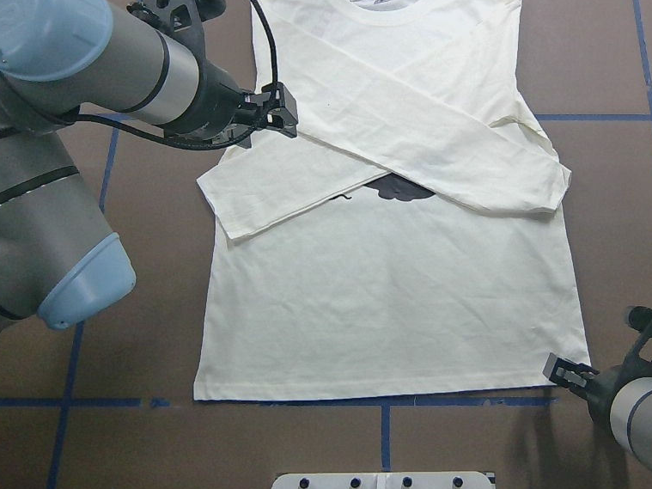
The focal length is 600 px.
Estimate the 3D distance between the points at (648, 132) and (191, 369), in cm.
72.0
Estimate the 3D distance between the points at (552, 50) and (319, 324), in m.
0.545
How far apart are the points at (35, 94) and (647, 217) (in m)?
0.749
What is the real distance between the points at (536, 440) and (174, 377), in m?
0.460
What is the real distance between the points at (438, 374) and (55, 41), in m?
0.571
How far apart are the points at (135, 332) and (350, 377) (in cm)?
29.0
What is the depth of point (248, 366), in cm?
76.8
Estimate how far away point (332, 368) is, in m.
0.766
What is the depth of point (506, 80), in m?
0.904
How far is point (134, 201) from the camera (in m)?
0.849
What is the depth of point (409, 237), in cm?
83.1
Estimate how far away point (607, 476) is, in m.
0.730
